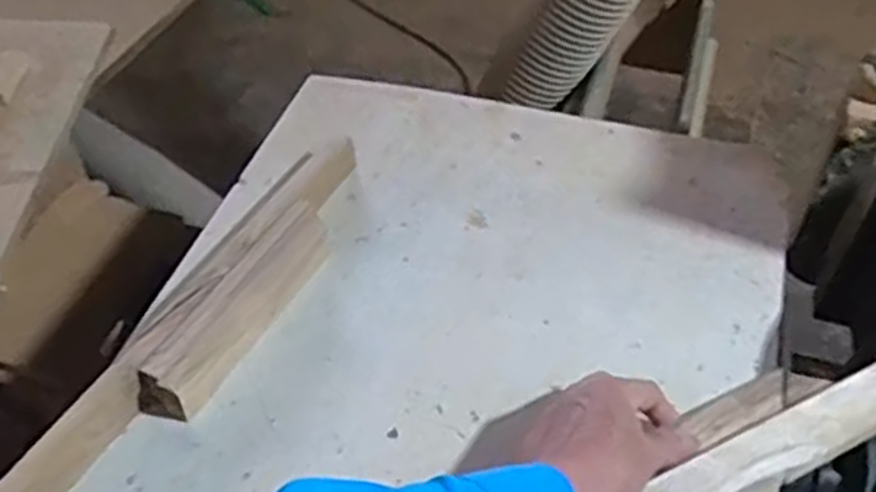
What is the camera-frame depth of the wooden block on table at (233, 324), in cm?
72.0
